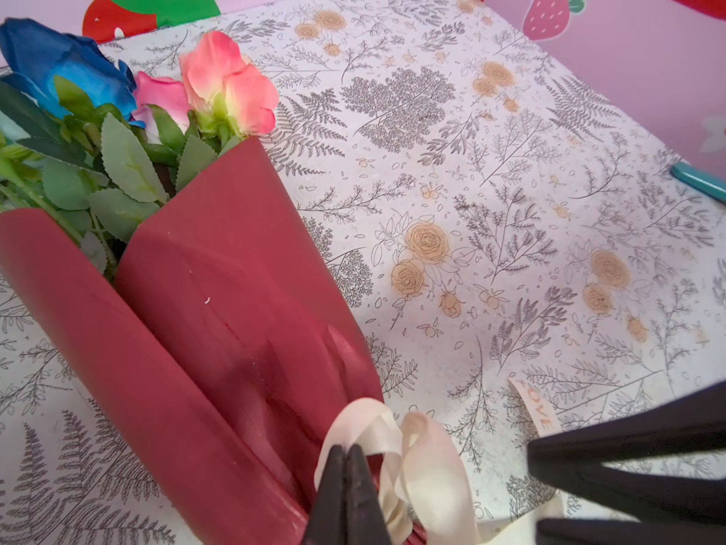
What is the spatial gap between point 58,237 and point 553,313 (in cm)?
33.1

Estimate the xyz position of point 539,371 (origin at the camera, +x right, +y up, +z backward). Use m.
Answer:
(0.136, -0.072, -0.239)

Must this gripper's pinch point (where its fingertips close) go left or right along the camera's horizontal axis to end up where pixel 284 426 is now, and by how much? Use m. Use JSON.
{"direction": "left", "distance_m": 0.034}

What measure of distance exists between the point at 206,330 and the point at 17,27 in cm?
18.7

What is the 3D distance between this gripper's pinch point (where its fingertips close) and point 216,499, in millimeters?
68

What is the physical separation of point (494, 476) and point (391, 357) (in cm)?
9.6

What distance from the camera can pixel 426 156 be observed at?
317 millimetres

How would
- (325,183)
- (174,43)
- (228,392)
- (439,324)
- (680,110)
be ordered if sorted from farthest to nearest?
(680,110)
(174,43)
(325,183)
(439,324)
(228,392)

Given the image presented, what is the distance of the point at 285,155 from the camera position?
0.912 feet

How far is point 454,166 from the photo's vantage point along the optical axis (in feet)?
1.047

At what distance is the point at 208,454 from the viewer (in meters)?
0.121

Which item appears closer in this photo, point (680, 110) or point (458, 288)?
point (458, 288)

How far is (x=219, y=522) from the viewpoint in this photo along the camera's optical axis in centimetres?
11.7

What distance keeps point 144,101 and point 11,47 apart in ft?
0.204

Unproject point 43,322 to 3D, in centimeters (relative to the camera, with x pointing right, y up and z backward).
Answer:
(-14.1, -2.0, -12.6)

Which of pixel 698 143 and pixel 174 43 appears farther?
pixel 698 143

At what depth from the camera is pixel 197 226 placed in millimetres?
170

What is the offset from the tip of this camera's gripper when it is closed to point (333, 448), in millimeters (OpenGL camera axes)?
(-3, 6, 4)

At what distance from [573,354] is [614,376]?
0.118 ft

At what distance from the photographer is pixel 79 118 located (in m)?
0.181

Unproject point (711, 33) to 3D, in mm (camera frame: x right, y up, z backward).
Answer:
(411, 264, -396)

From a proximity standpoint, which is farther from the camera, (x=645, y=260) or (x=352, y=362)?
(x=645, y=260)

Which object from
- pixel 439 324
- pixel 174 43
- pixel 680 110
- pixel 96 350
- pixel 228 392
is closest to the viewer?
pixel 96 350

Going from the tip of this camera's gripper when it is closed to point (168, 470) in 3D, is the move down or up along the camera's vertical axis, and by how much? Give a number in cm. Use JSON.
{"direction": "down", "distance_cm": 2.2}

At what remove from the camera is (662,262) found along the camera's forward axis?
0.322 m

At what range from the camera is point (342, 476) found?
7.6 cm

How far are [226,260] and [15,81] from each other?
157 millimetres
